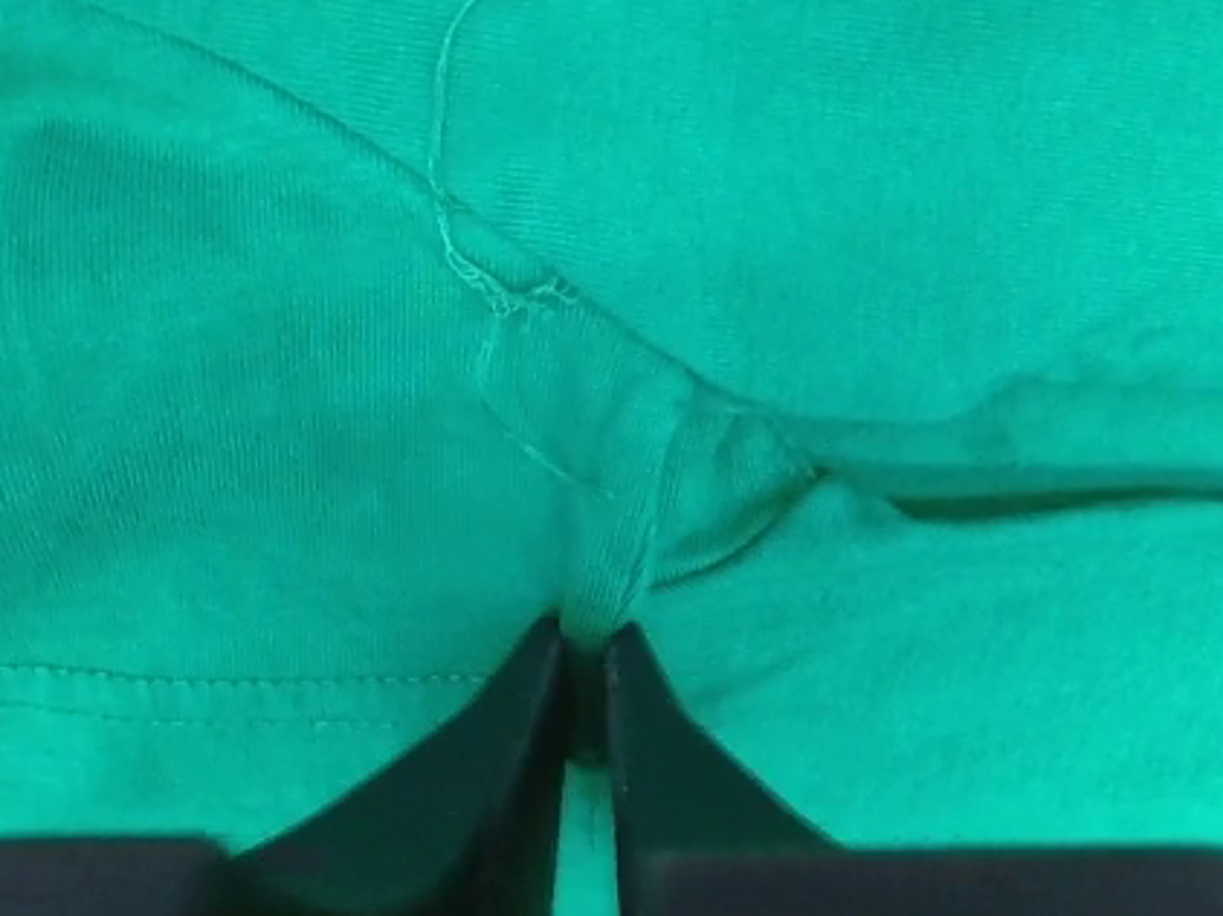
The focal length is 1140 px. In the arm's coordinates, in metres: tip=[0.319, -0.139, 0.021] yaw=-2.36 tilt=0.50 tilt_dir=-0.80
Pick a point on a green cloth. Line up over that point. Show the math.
Green cloth: at (981, 302)
Where the gripper would land: (583, 629)
Error right in the picture: about 0.047 m
Error up in the picture: about 0.045 m
Picture right, in the arm's axes = (cos(yaw), sin(yaw)) = (cos(-2.36), sin(-2.36)) = (-0.710, -0.704)
Picture up, in the arm's axes = (-sin(yaw), cos(yaw)) = (0.704, -0.710)
Move = error right * picture right + error up * picture up = 0.047 * (-0.710, -0.704) + 0.045 * (0.704, -0.710) = (-0.002, -0.065) m
Target = tip + move = (0.319, -0.139) + (-0.002, -0.065) = (0.317, -0.204) m
Distance to move = sqrt((-0.002)^2 + (-0.065)^2) = 0.065 m
Lined up to begin with (within 0.02 m)? 0.065 >= 0.02, so no
